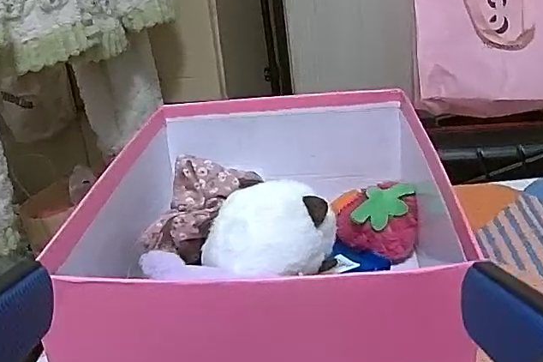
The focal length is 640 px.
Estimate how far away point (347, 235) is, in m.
0.444
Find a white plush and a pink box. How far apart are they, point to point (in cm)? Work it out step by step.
White plush: pixel (265, 232), depth ≈ 35.8 cm
Pink box: pixel (269, 360), depth ≈ 26.0 cm
Difference across the image ≈ 3.9 cm
Depth difference = 35.8 - 26.0 = 9.8 cm
Distance = √(difference across the image² + depth difference²) = √(3.9² + 9.8²) = 10.5 cm
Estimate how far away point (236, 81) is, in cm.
143.1
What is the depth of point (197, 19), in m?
1.353
